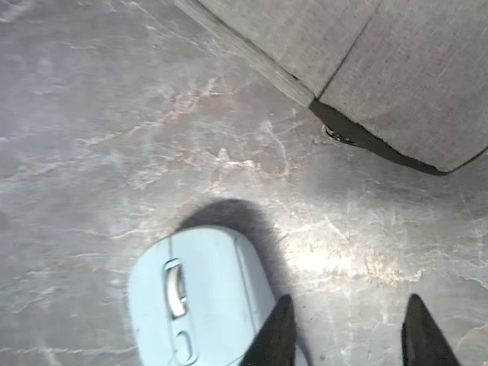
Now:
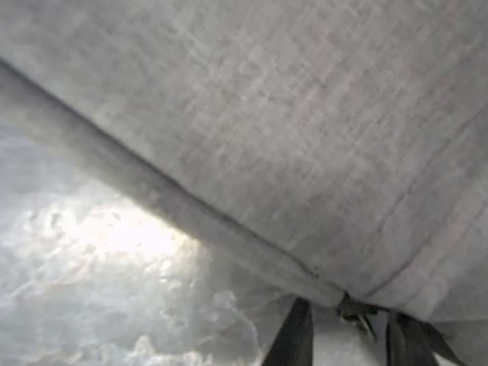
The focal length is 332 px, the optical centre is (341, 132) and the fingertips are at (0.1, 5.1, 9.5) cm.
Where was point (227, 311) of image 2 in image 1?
[267, 134]
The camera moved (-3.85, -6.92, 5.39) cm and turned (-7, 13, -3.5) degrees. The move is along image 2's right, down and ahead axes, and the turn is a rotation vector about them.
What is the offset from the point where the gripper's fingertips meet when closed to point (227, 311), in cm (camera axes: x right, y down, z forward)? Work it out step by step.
Same point in image 1: (267, 134)
Lens distortion: small
With the camera's turn undone = (267, 134) rotated by (7, -13, 3.5) degrees = (182, 84)
Shift in y = 84 - 311 = -227 px
Pixels from centre = 84 - 132 = -48 px
Depth = (focal length · move down - pixels from centre · move ahead) / shift = (332 · (-6.92) - (-48) · 5.39) / (-227) = (-2297.44 - (-258.72)) / (-227) = -2038.72 / (-227) = 9.0 cm
Right of the camera ≈ -3.1 cm
Down from the camera ≈ 4.5 cm
From the fingertips = (right, down, depth) - fingertips = (-3.1, 4.5, 9.0) - (0.1, 5.1, 9.5) = (-3.2, -0.6, -0.5) cm
Is that point where the fingertips would close? maybe
